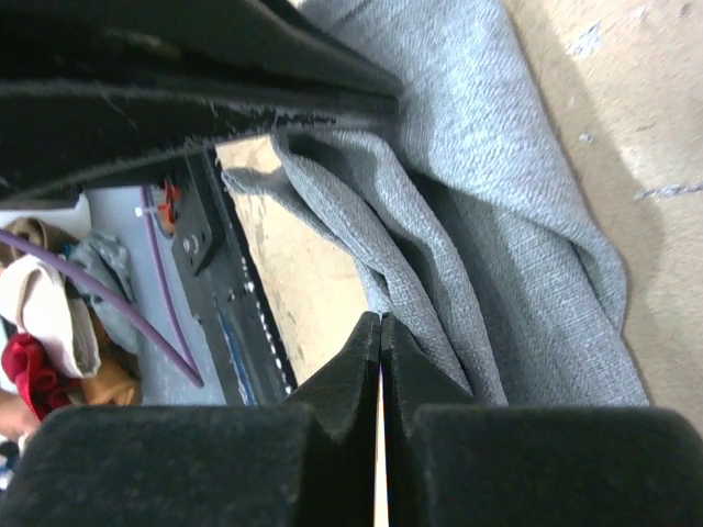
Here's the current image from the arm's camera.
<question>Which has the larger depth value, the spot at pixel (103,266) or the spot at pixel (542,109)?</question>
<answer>spot at pixel (103,266)</answer>
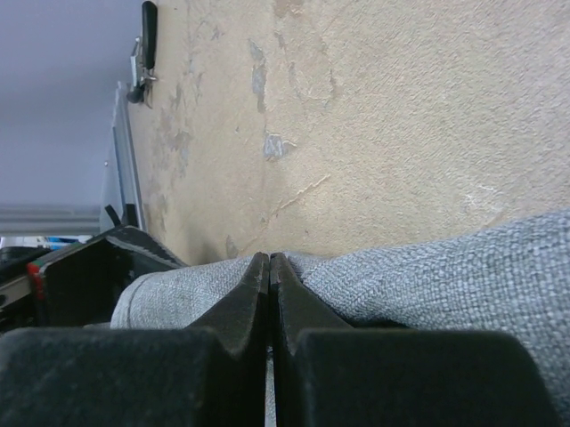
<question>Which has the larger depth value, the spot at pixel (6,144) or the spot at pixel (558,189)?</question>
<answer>spot at pixel (6,144)</answer>
